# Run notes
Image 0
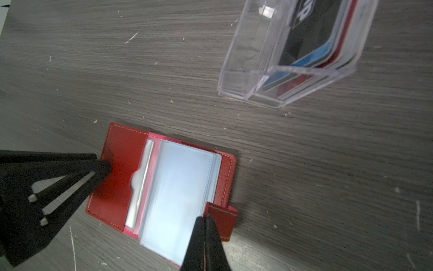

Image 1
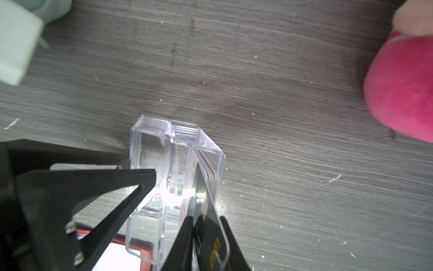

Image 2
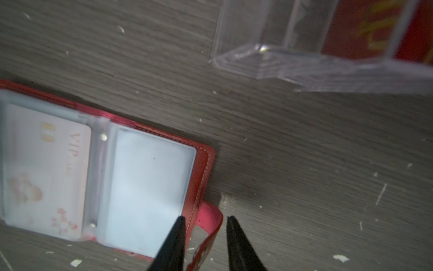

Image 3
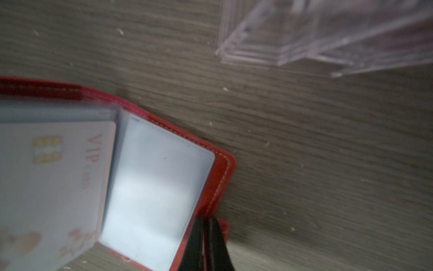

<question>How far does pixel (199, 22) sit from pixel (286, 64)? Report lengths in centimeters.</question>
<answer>4.9 centimeters</answer>
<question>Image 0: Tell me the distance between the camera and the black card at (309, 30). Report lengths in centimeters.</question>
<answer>8.3 centimeters</answer>
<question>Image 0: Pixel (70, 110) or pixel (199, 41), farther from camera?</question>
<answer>Pixel (70, 110)</answer>
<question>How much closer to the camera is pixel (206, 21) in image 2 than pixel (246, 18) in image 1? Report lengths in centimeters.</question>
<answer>3.8 centimeters</answer>
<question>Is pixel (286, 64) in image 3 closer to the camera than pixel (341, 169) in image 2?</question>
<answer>Yes</answer>
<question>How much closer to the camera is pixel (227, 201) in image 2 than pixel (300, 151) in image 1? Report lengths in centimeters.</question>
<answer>3.1 centimeters</answer>
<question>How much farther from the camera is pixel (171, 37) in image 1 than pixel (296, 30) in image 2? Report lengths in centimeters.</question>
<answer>4.7 centimeters</answer>
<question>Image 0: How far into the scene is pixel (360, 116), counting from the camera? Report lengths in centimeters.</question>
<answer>11.1 centimeters</answer>
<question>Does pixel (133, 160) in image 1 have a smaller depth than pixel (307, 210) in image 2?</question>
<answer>No</answer>
